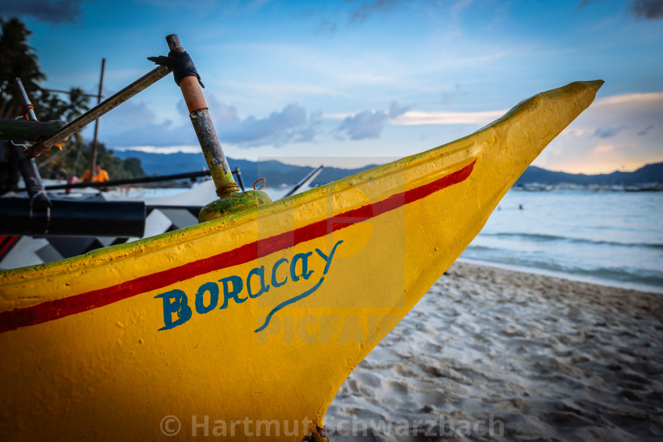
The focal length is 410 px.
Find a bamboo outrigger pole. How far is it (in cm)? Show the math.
Location: (208, 137)
Endpoints: (169, 35), (237, 211)
Size in pixels = sqrt((237 - 169)**2 + (211 - 35)**2) = 189 px
Real size ~ 41.2 cm
Depth = focal length * real size / size in pixels = 410 * 41.2 / 189 = 89.4 cm
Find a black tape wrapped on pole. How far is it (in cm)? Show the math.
Location: (178, 65)
Endpoints: (148, 57), (204, 84)
Size in pixels = sqrt((204 - 148)**2 + (84 - 57)**2) = 62 px
Real size ~ 13.7 cm
Depth = focal length * real size / size in pixels = 410 * 13.7 / 62 = 90.6 cm
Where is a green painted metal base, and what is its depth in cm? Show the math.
Location: (232, 205)
Endpoints: (198, 215), (268, 194)
Size in pixels = sqrt((268 - 198)**2 + (215 - 194)**2) = 73 px
Real size ~ 14.7 cm
Depth = focal length * real size / size in pixels = 410 * 14.7 / 73 = 82.6 cm
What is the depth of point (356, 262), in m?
0.843
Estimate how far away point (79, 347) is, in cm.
67.2
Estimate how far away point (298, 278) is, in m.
0.789
